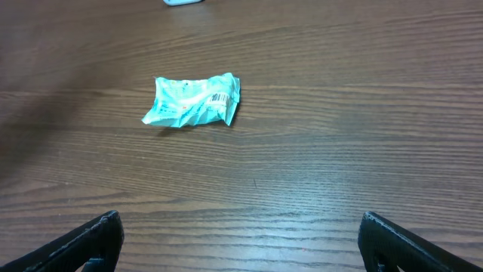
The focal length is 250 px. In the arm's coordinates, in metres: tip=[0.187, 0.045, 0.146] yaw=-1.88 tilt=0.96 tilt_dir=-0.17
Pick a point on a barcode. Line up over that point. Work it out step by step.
Barcode: pixel (220, 97)
Where the gripper would land: (272, 253)
Gap right in the image ≈ -0.051 m
Gap up in the image ≈ 0.174 m
Image right, in the arm's axes = (cos(yaw), sin(yaw)) = (cos(-1.88), sin(-1.88)) = (-0.304, -0.953)
Image up, in the arm's axes = (-sin(yaw), cos(yaw)) = (0.953, -0.304)
Move = gap right × image right + gap up × image up = -0.051 × (-0.304, -0.953) + 0.174 × (0.953, -0.304) = (0.181, -0.004) m
Goal = tip + move = (0.187, 0.045) + (0.181, -0.004) = (0.368, 0.041) m
Distance to move = √(0.181² + (-0.004)²) = 0.181 m
Lined up before the move (within 0.02 m)? 0.181 ≥ 0.02, so no
